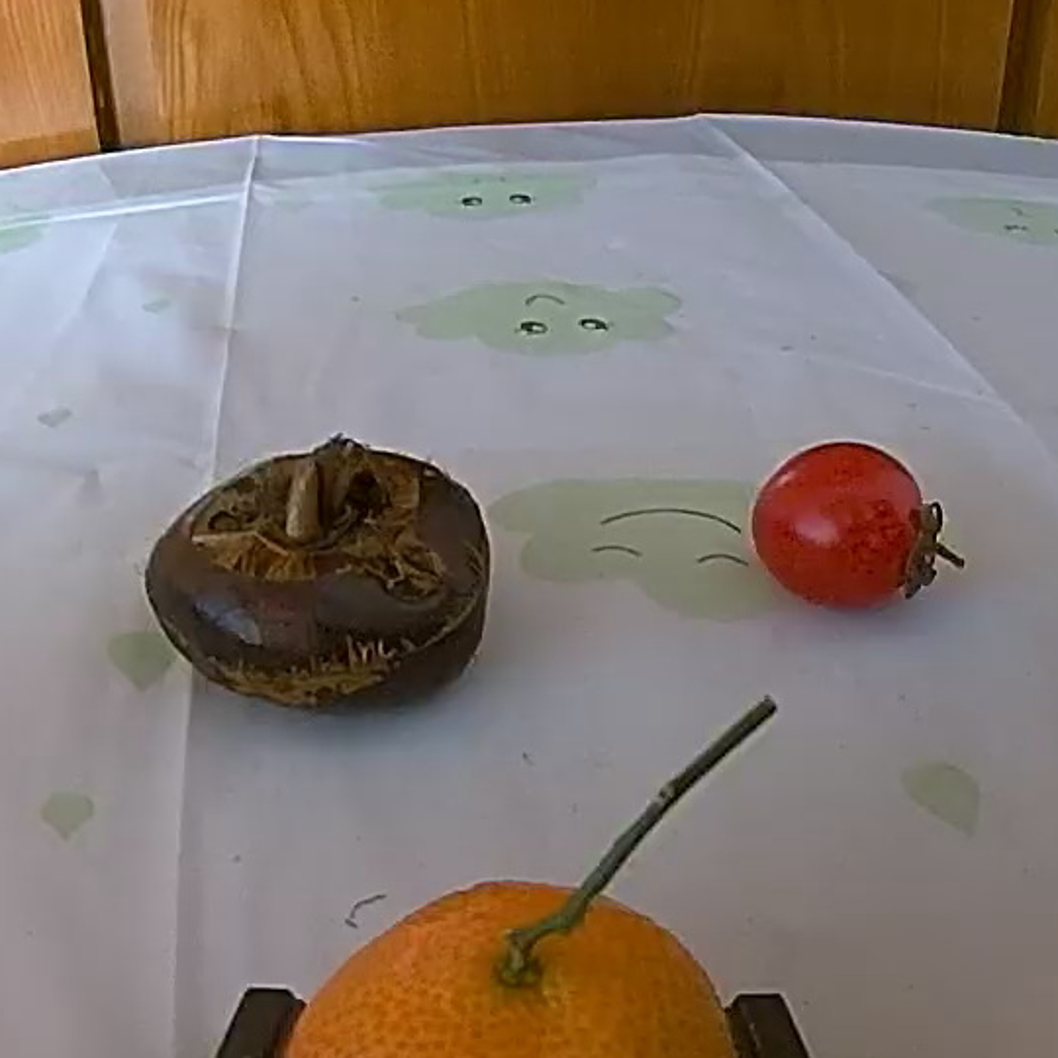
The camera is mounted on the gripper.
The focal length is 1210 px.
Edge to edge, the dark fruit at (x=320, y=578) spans 4.9 cm.
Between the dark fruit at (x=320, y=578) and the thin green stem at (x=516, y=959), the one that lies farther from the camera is the dark fruit.
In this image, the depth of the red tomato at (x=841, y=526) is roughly 17.9 cm.
